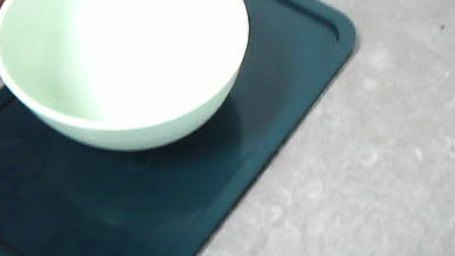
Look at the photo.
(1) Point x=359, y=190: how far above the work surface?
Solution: 0.000 meters
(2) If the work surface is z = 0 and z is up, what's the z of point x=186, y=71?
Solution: 0.016 meters
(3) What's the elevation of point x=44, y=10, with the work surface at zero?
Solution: 0.052 meters
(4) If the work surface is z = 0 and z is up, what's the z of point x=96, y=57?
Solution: 0.018 meters
